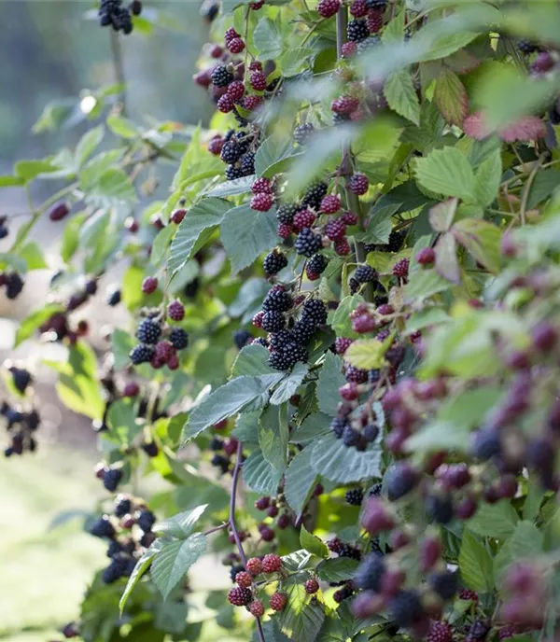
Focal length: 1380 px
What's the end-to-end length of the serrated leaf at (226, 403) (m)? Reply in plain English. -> About 0.084 m, I think.
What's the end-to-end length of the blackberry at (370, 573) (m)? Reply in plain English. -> About 0.025 m, I think.
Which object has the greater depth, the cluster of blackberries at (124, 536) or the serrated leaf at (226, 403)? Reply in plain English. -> It would be the cluster of blackberries.
